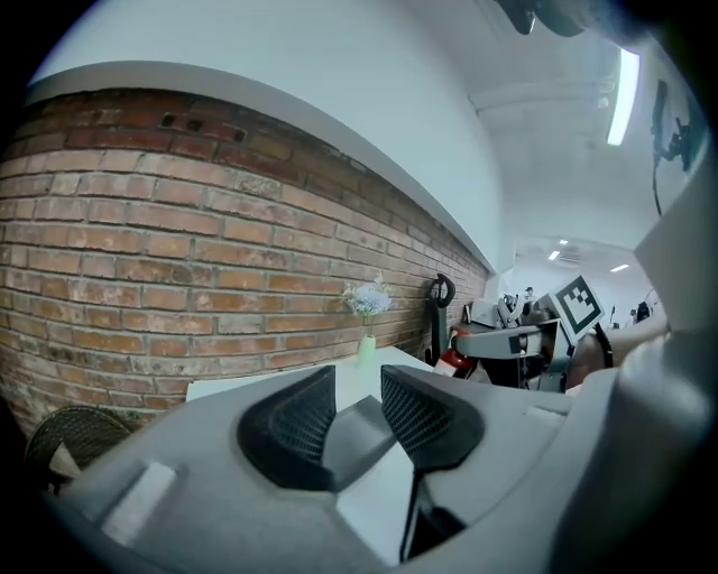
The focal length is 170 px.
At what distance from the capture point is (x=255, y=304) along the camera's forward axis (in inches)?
15.71

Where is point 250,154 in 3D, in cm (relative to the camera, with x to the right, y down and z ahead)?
(-26.7, -32.7, 31.6)

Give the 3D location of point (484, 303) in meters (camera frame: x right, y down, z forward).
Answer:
(1.331, 0.192, 1.547)

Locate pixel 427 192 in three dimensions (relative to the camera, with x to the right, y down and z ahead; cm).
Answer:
(26.3, -35.1, 56.5)

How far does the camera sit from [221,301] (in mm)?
344

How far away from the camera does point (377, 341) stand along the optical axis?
0.745 meters

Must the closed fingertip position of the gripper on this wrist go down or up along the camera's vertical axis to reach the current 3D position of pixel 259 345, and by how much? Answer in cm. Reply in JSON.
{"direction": "down", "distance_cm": 11.7}

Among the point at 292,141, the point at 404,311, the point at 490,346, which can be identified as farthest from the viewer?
the point at 404,311

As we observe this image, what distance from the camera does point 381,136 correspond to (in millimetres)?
379

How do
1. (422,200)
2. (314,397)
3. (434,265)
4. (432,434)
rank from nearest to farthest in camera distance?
1. (432,434)
2. (314,397)
3. (422,200)
4. (434,265)

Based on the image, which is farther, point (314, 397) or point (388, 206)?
point (388, 206)

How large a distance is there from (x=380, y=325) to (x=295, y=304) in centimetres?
41.0

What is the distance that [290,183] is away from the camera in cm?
39.8

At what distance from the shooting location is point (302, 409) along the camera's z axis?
0.243 ft

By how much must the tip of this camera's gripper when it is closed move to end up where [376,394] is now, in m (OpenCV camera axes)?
(0.047, 0.275, 0.346)

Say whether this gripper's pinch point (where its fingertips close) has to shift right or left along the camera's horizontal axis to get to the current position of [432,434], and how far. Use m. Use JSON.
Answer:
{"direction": "right", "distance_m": 0.028}

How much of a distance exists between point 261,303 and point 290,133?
0.476 meters

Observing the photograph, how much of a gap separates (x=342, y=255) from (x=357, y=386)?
422 millimetres

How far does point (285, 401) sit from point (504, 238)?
115.05 inches

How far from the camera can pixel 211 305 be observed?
329mm

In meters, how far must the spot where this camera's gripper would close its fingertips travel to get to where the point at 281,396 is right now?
0.061

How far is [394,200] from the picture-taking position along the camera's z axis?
65.9cm

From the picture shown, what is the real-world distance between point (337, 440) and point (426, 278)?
0.876 metres

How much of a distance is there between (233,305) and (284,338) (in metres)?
0.171

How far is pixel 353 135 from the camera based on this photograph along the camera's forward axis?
1.128ft

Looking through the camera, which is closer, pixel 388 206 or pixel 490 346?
pixel 490 346

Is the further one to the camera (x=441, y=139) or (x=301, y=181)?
(x=441, y=139)
